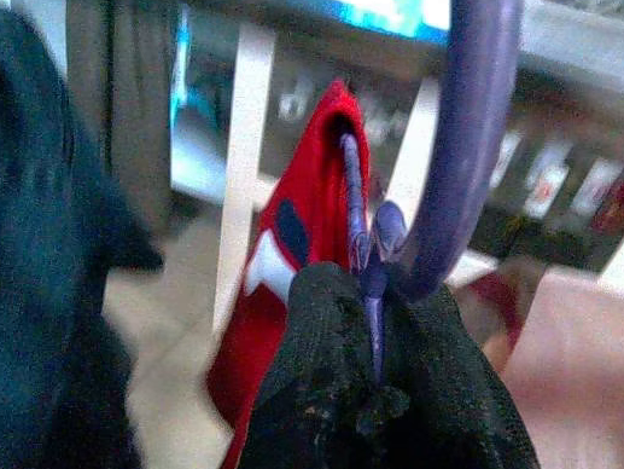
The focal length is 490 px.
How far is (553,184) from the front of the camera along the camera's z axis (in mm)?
782

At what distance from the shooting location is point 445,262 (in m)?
0.060

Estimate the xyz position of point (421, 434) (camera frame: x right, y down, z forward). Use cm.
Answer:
(1.4, 2.5, 6.0)

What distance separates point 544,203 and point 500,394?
0.830m

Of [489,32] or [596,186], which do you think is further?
[596,186]

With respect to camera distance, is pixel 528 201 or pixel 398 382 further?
pixel 528 201

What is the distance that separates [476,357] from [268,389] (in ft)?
0.095

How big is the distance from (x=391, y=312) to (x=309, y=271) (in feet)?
0.055

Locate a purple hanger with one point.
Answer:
(460, 133)

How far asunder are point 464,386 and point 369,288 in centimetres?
2.6

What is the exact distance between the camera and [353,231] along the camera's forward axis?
11.6 centimetres

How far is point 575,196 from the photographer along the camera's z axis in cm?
77.6

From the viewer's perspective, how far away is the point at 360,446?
0.060m

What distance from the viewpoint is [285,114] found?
2.905 feet

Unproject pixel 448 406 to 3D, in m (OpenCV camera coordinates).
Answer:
(0.017, 0.021, 0.059)

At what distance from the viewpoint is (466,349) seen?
0.214 feet

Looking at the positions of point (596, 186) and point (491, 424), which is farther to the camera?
point (596, 186)

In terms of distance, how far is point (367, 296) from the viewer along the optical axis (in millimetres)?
82
